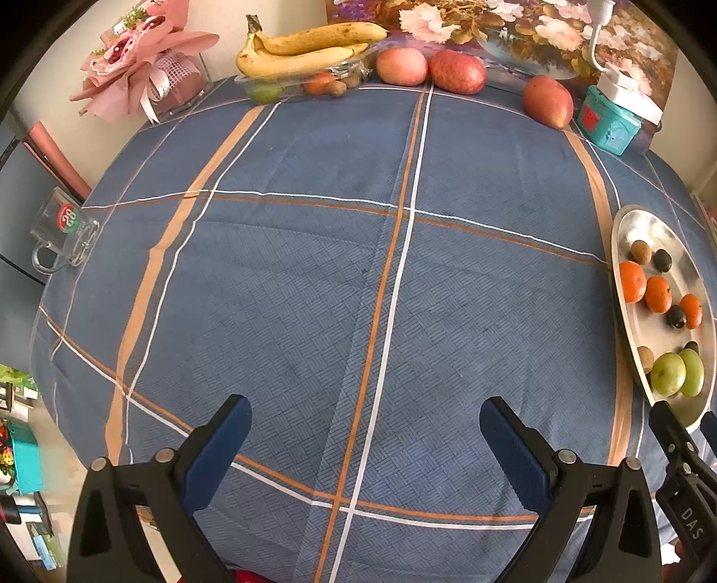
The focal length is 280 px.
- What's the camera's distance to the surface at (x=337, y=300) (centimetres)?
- 18.4 cm.
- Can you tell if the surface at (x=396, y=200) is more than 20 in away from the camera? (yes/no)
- No.
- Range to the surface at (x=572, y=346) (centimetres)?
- 15.9 cm.
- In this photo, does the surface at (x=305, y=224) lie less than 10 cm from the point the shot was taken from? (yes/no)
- No.
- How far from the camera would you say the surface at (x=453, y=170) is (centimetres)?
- 21.6 cm.
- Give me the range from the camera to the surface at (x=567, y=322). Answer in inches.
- 6.5 in.
